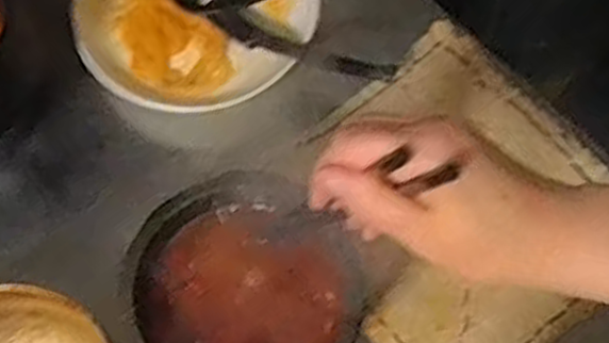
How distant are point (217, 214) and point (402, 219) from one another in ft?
0.55

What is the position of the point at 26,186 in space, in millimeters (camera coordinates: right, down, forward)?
(-227, 13, 665)

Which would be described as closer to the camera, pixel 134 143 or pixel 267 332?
pixel 267 332

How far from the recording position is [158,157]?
0.68m

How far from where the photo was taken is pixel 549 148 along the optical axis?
659mm

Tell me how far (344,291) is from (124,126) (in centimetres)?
27.5

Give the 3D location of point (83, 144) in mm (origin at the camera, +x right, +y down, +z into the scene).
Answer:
(-183, -22, 683)

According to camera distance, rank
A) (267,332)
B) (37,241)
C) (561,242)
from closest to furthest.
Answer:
(561,242) → (267,332) → (37,241)

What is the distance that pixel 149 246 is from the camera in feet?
1.71

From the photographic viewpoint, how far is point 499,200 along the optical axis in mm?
384

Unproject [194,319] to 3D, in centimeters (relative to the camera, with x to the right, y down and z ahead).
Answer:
(-7.0, 9.4, 51.7)

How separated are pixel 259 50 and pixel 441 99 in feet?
0.49

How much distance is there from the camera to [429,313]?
604 mm

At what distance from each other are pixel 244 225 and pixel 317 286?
0.06 metres

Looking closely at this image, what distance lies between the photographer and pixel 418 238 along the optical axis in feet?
1.31

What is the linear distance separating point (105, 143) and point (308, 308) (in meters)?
0.27

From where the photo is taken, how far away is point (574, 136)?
0.66 metres

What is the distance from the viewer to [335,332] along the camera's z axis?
1.649 ft

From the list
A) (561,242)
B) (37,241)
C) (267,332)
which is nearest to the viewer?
(561,242)

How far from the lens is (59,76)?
2.241 feet

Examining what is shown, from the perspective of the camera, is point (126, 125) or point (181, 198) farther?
point (126, 125)

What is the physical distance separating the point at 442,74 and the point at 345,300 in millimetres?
250

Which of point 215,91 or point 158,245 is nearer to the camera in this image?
point 158,245
